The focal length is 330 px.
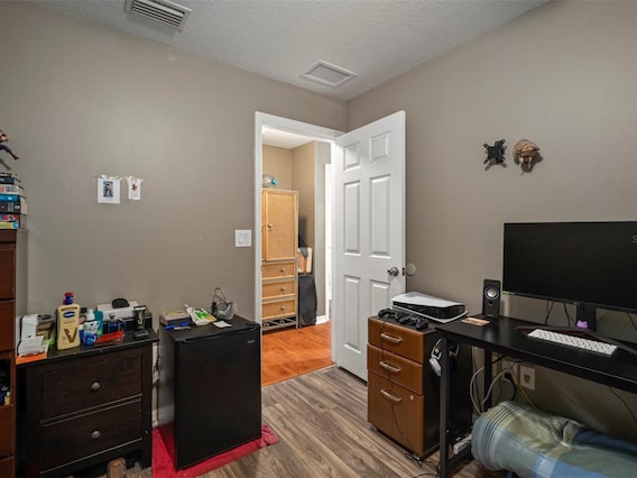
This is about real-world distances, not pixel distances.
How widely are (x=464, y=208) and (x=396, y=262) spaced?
588mm

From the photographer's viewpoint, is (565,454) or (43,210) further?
(43,210)

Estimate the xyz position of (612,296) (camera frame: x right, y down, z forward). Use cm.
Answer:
(126, 25, 144)

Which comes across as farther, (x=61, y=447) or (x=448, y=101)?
(x=448, y=101)

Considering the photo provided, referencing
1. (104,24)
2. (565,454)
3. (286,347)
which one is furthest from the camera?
(286,347)

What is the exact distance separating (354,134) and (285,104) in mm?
627

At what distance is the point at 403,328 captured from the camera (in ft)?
6.30

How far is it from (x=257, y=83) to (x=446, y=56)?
1.40 meters

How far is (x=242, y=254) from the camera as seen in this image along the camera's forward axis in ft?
8.32

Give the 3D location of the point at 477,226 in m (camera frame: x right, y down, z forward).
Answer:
(1.03, -0.08, 2.16)

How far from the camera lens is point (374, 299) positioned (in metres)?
2.64

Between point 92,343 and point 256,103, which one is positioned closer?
point 92,343

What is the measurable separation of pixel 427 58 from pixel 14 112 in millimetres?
2582

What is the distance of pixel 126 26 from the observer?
1988 mm

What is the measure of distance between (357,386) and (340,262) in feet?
3.41

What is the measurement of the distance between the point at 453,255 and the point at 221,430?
5.95ft

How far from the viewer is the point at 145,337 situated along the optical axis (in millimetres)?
1763

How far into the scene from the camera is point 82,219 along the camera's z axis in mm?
1925

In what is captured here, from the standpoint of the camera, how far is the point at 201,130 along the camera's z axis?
2.34 metres

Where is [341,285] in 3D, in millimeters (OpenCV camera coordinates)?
(204, 420, 2982)

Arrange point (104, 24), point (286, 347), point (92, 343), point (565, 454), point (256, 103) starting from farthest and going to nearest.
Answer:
point (286, 347) → point (256, 103) → point (104, 24) → point (92, 343) → point (565, 454)

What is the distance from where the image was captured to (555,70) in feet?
5.87

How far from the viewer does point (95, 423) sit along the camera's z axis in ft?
5.26
